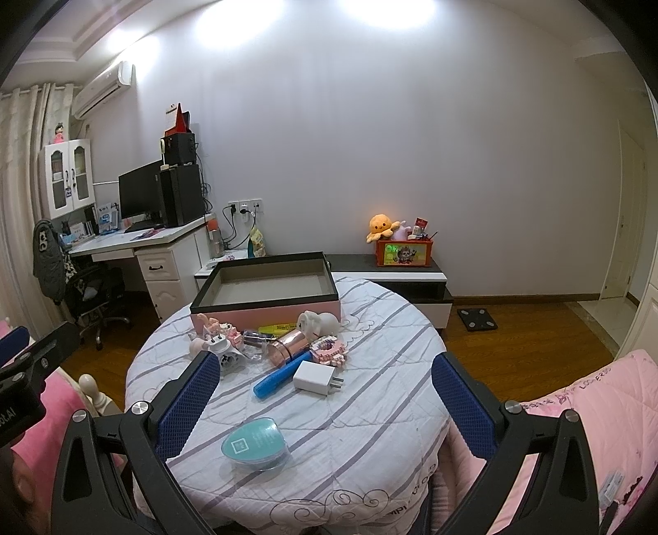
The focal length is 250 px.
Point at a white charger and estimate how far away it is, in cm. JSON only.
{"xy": [315, 377], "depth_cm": 32.2}
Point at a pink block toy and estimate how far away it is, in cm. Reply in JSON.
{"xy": [329, 350], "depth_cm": 36.6}
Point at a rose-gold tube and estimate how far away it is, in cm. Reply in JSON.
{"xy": [288, 348], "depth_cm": 35.8}
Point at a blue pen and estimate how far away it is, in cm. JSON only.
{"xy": [278, 379], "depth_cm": 32.5}
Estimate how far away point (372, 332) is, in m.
0.43
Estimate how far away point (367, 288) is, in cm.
57.4
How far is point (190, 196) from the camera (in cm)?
137.4
